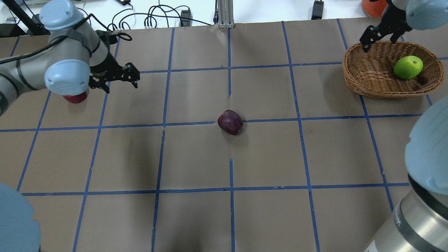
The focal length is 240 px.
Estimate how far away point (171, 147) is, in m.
0.86
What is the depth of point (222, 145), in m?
0.85
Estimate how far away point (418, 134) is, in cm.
30.3
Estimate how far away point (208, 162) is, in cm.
82.6
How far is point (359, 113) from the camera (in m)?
0.87
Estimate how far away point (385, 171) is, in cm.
78.4
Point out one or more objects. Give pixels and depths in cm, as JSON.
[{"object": "green apple", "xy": [410, 67], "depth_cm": 84.4}, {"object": "black power adapter", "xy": [317, 8], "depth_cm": 115.8}, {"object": "aluminium frame post", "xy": [225, 18], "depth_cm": 102.2}]
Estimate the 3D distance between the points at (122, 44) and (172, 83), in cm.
31.5
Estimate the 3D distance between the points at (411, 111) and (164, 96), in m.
0.90
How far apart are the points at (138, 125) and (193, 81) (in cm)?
26.9
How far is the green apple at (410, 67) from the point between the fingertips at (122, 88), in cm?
97.5
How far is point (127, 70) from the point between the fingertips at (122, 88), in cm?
10.6
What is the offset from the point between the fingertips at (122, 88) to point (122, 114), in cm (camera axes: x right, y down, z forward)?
-5.4, 7.9, 12.9
